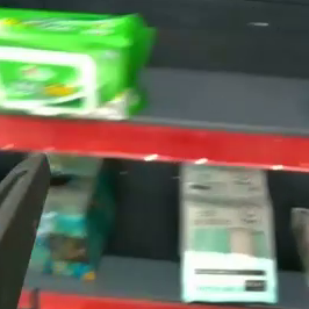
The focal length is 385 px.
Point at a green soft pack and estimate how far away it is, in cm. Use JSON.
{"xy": [45, 60], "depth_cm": 38.3}
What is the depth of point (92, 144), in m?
0.450
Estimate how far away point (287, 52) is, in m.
0.608
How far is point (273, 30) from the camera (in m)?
0.654
